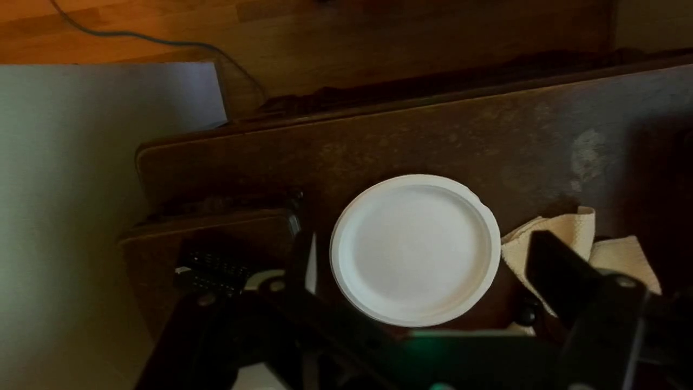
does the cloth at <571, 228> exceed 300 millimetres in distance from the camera yep
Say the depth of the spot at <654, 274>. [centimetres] Maybe 57.8 centimetres.
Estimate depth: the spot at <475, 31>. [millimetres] Estimated at 1301 millimetres.
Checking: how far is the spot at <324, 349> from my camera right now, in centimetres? 8.9 centimetres.
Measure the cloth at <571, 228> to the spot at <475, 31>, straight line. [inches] Just about 37.3 inches.
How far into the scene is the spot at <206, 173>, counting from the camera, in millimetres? I'd estimate 603 millimetres.
